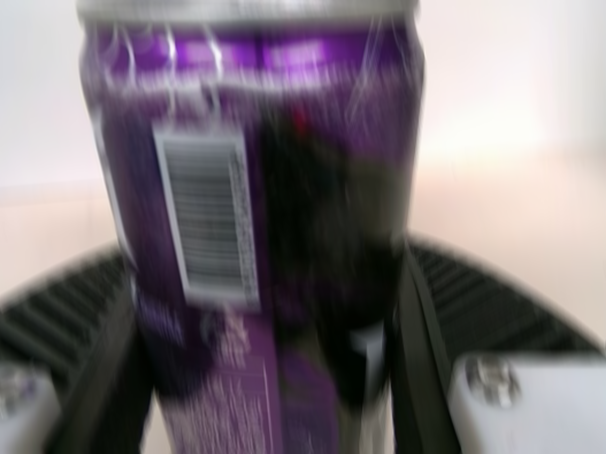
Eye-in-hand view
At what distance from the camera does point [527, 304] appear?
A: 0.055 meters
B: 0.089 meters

B

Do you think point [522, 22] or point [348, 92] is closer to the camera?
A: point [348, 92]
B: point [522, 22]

A

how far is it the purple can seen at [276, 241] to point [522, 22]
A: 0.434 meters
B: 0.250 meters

B

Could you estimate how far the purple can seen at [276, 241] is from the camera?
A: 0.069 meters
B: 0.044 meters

A

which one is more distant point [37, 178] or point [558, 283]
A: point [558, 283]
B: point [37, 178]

B

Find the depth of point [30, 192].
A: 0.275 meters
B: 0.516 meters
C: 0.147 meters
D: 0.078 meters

A

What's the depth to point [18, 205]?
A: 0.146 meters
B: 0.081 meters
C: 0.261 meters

C

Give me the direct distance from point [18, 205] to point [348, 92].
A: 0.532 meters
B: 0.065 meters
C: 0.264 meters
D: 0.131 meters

C

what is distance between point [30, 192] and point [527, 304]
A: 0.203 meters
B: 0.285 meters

B

